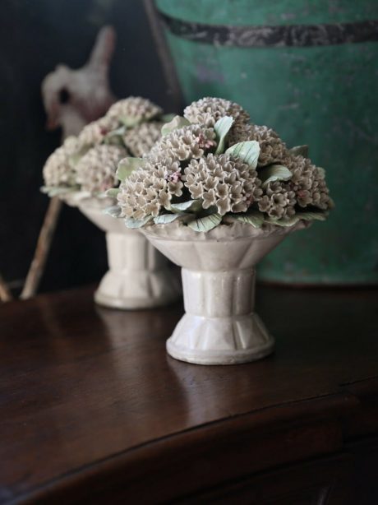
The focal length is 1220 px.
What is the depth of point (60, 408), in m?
0.975
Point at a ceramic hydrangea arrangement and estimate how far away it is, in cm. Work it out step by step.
Pixel: (221, 219)
Edge pixels: (218, 362), (221, 100)
Span in the image = sqrt((221 - 218)^2 + (362 - 100)^2) = 262 px
Physical span: about 21.8 cm
Distance = focal length * physical span / span in the image = 1220 * 21.8 / 262 = 101.5 cm
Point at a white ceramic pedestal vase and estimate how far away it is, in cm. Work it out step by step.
Pixel: (218, 289)
Edge pixels: (216, 227), (223, 363)
Span in the image = sqrt((223 - 216)^2 + (363 - 227)^2) = 136 px
Physical span: about 11.8 cm
Distance = focal length * physical span / span in the image = 1220 * 11.8 / 136 = 105.9 cm
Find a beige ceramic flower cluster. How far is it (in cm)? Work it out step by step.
Pixel: (223, 173)
Edge pixels: (122, 162), (323, 177)
Span in the image = sqrt((323 - 122)^2 + (177 - 162)^2) = 202 px
Physical span: about 16.5 cm
Distance = focal length * physical span / span in the image = 1220 * 16.5 / 202 = 99.7 cm
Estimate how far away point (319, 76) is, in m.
1.263
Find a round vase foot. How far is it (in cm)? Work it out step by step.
Pixel: (220, 340)
Edge pixels: (167, 341), (273, 339)
Span in the image = sqrt((273 - 167)^2 + (341 - 339)^2) = 106 px
Physical span: about 9.2 cm
Distance = focal length * physical span / span in the image = 1220 * 9.2 / 106 = 105.9 cm
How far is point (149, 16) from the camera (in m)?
1.414
